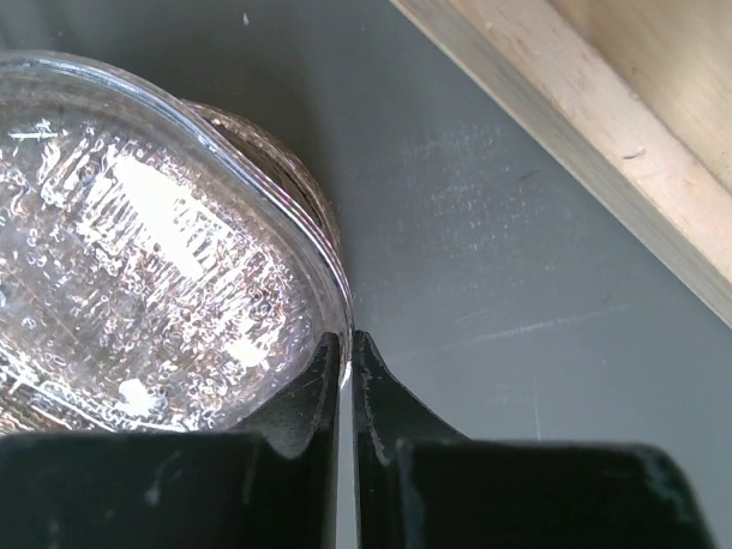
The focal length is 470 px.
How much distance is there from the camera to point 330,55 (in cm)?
16.8

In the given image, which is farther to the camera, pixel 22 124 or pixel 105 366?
pixel 105 366

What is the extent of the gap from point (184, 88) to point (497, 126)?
0.117 metres

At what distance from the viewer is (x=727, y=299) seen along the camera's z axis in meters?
0.163

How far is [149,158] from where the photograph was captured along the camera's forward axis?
137 mm

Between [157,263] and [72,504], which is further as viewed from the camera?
[157,263]

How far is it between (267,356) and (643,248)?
0.156m

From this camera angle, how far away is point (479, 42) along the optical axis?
12.8 centimetres

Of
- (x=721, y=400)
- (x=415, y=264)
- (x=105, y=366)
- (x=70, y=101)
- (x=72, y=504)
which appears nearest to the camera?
(x=72, y=504)

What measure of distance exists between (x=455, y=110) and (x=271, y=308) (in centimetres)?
9.8

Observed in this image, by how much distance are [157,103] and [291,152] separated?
0.056 m

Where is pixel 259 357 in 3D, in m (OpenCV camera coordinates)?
(-0.036, 0.029, 0.161)

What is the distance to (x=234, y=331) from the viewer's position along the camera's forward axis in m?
0.158

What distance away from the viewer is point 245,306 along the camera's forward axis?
0.154 meters

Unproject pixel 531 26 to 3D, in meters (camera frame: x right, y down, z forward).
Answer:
(0.041, -0.062, 0.118)

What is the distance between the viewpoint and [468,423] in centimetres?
22.2

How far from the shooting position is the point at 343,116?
175 millimetres

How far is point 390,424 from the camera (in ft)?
0.258

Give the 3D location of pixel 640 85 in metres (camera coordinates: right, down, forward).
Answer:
(0.097, -0.067, 0.167)

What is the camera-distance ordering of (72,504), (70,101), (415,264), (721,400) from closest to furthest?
(72,504) < (70,101) < (415,264) < (721,400)

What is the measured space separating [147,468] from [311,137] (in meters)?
0.160

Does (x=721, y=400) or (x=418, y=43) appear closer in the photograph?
(x=418, y=43)

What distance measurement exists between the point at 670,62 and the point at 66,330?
9.03 inches
